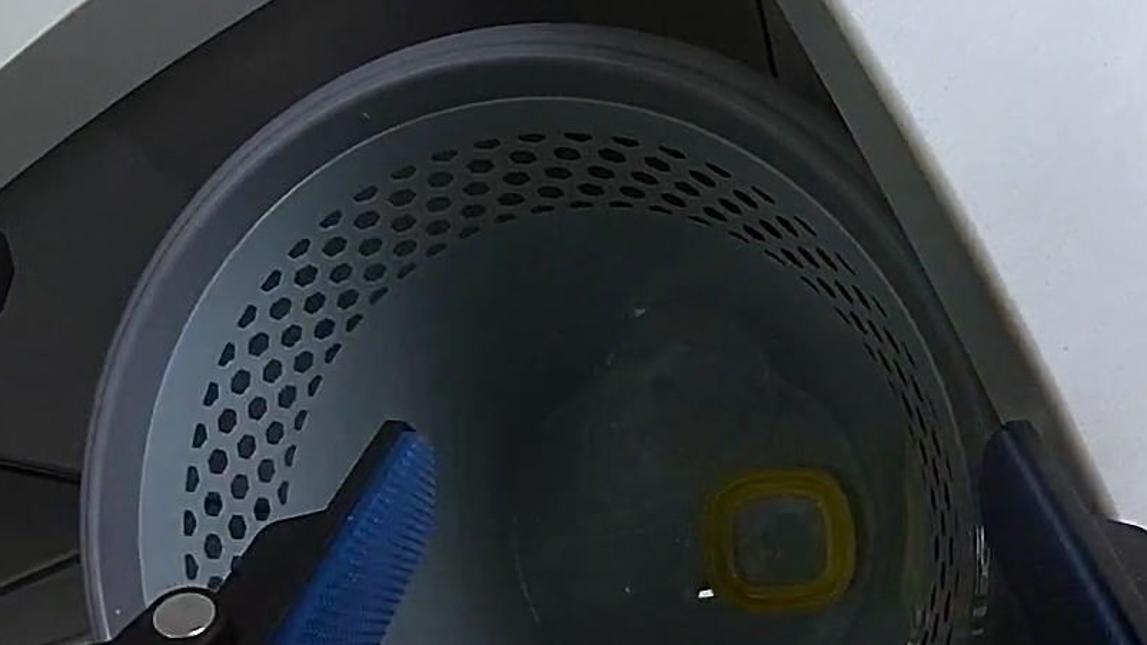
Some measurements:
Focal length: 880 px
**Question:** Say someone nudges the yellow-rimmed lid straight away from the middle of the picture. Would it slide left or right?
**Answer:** right

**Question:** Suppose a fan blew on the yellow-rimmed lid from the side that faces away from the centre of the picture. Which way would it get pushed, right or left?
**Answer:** left

